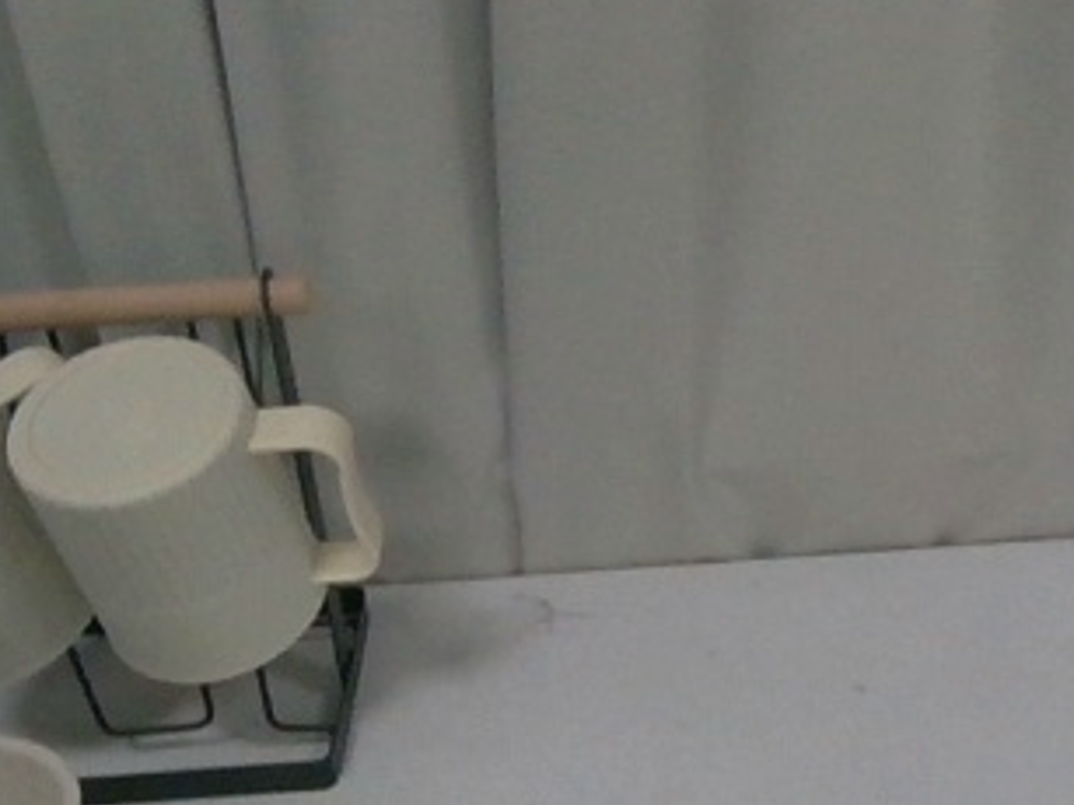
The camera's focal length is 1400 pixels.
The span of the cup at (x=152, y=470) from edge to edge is 98 mm.
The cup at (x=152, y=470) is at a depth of 428 mm.
